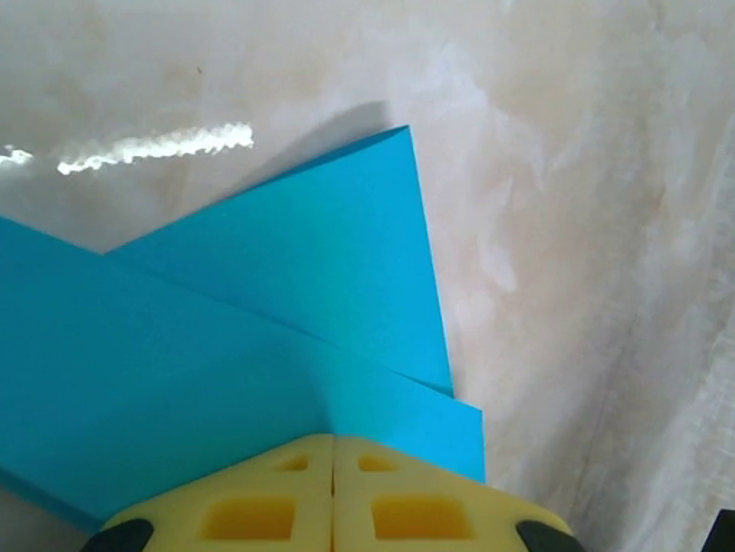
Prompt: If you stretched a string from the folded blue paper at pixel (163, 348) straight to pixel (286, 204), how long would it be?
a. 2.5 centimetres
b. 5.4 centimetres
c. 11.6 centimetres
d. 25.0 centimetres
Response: a. 2.5 centimetres

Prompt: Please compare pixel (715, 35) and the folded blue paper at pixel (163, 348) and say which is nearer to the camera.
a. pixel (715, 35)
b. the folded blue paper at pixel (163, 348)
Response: b. the folded blue paper at pixel (163, 348)

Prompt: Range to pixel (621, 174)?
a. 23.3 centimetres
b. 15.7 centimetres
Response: b. 15.7 centimetres

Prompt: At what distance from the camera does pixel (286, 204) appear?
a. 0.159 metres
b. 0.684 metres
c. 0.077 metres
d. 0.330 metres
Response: c. 0.077 metres

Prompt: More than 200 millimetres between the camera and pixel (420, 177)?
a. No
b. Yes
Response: a. No

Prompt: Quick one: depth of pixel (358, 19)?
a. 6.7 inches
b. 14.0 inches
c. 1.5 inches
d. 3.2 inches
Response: d. 3.2 inches

